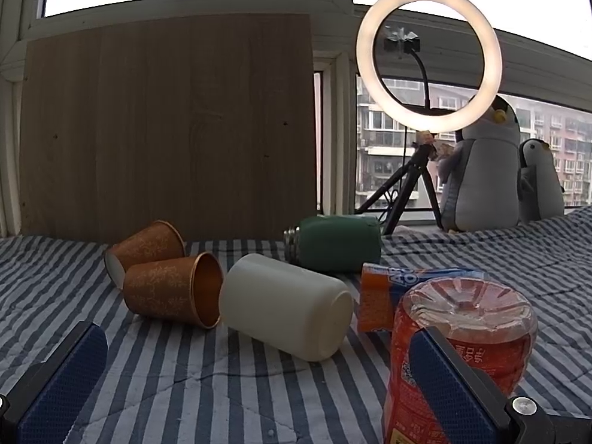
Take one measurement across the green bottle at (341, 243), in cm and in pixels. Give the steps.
Real size ≈ 12.4 cm
Edge pixels: (285, 245), (381, 243)
Size in the image = √((381 - 285)² + (245 - 243)²) = 96 px
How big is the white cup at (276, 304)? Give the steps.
Real size ≈ 11.3 cm
Edge pixels: (222, 286), (348, 328)
Size in the image = √((348 - 222)² + (328 - 286)²) = 133 px
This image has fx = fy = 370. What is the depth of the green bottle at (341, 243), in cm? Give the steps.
Distance from the camera = focal length × real size / size in the image = 370 × 12.4 / 96 = 47.8 cm
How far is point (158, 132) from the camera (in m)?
0.598
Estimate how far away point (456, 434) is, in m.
0.071
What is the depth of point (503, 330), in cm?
14.3
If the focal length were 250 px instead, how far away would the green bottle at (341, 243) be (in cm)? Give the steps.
Distance from the camera = focal length × real size / size in the image = 250 × 12.4 / 96 = 32.3 cm
